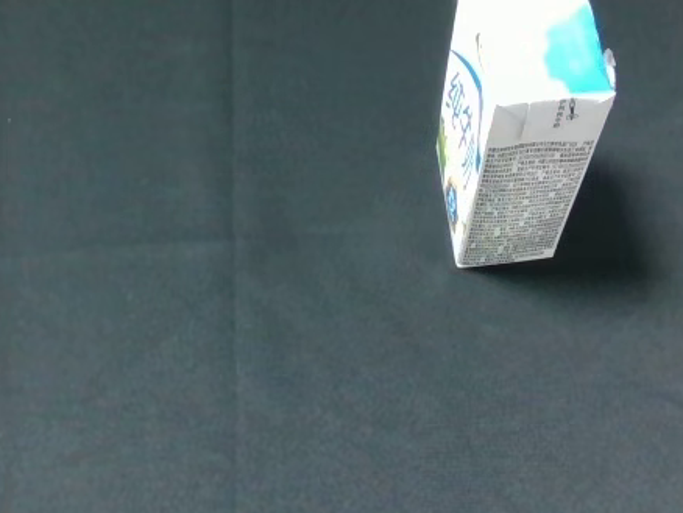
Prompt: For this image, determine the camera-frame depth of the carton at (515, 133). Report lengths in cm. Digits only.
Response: 32.8

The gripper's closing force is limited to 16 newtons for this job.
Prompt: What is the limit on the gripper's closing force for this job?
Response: The closing force is limited to 16 newtons.

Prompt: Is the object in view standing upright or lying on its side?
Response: Standing upright

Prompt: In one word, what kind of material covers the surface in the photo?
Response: Fabric

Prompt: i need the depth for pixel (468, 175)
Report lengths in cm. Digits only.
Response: 36.7

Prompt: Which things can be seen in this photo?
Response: A white and blue carton with printed text is on a dark, creased cloth.

